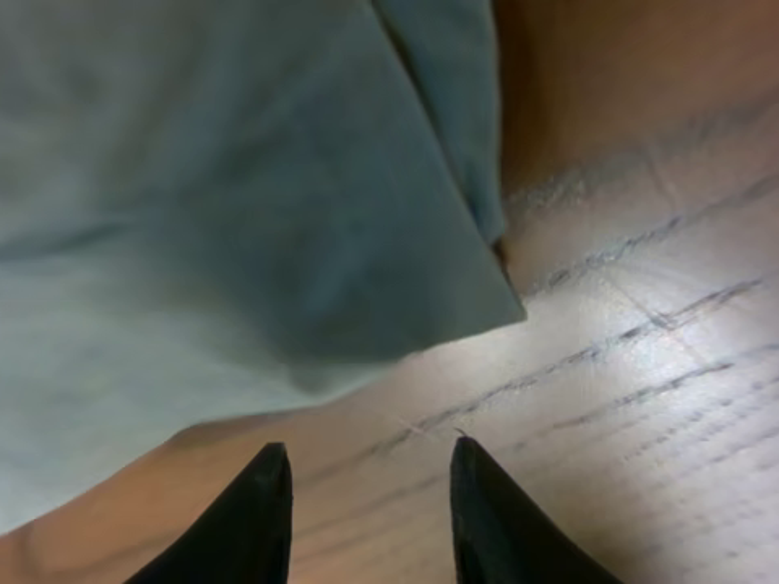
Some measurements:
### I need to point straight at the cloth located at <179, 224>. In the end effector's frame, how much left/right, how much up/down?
left by 4.5 centimetres, up by 3.3 centimetres

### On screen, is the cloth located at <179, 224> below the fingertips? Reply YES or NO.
NO

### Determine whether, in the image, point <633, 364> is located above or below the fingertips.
above

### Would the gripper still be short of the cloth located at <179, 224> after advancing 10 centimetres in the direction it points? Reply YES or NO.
NO

